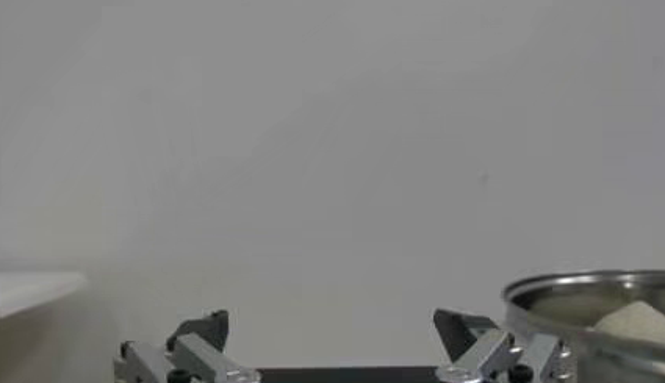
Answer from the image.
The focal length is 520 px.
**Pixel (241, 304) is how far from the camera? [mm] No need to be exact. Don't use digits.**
six hundred eighty-seven millimetres

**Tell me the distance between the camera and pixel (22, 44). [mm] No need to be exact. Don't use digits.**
six hundred eighty millimetres

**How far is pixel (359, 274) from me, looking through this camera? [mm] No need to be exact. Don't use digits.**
six hundred eighty-seven millimetres

